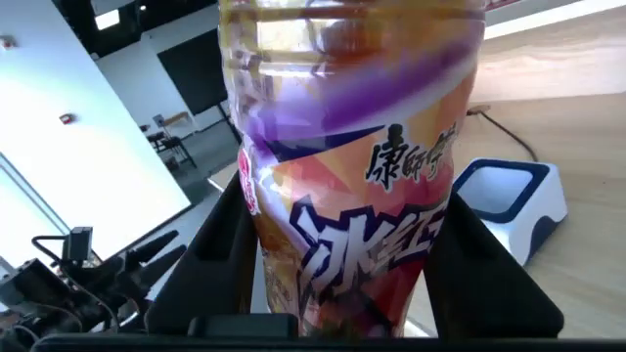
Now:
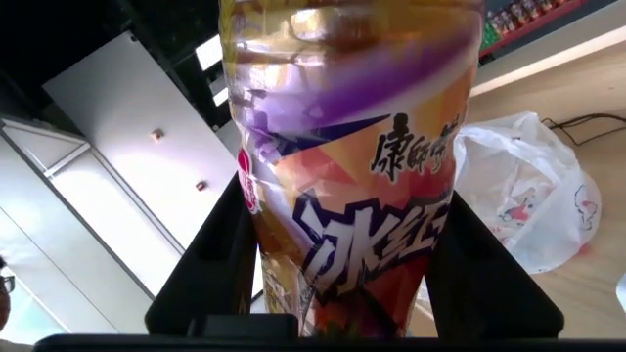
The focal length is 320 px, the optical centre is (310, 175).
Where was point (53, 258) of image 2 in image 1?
out of view
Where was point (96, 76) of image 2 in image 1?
out of view
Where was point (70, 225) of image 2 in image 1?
out of view
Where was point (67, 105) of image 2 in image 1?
out of view
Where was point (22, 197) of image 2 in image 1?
out of view
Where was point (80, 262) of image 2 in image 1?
out of view
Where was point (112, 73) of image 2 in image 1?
out of view
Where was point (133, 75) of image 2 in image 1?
out of view
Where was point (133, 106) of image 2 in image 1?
out of view
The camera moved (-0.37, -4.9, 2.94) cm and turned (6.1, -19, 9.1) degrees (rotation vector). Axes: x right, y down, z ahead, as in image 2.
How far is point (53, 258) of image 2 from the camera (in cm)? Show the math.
Match in image 1: out of view, so can't triangulate
Depth by eye ~ 164.3 cm
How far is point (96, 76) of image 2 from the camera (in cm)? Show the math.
Match in image 1: out of view, so can't triangulate
Depth by eye ~ 250.9 cm
